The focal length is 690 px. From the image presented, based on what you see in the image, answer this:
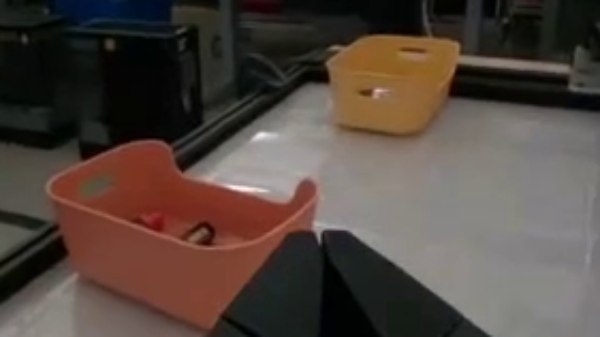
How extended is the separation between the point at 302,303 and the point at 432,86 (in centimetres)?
57.5

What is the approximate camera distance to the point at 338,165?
584mm

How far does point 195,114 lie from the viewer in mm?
2680

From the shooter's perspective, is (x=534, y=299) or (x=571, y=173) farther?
(x=571, y=173)

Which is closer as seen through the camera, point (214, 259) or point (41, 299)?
point (214, 259)

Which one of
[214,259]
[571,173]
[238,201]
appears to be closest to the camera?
[214,259]

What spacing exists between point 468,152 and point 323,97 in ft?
0.65

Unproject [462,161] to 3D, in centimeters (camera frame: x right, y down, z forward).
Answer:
(13.5, -0.7, 59.2)

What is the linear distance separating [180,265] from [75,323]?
8.1 centimetres

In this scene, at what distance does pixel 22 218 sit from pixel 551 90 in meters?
1.98

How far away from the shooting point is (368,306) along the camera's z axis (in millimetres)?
81

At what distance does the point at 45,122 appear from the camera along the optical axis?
111.81 inches

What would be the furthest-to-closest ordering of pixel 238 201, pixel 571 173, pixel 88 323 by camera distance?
1. pixel 571 173
2. pixel 238 201
3. pixel 88 323

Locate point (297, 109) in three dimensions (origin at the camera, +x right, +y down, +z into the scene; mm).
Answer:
(-3, -61, 716)

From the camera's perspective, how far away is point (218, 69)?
3.68 meters

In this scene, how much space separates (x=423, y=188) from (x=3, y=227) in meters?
2.00

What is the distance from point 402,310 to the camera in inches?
3.09

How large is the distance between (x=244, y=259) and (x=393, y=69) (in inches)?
17.95

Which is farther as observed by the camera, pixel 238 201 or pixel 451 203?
pixel 451 203

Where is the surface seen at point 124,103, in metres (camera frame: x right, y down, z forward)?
(-0.677, -0.252, 2.626)

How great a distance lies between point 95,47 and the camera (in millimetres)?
2618

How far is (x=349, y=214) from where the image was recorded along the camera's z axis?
1.662ft

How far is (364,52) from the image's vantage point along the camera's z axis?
0.74 metres
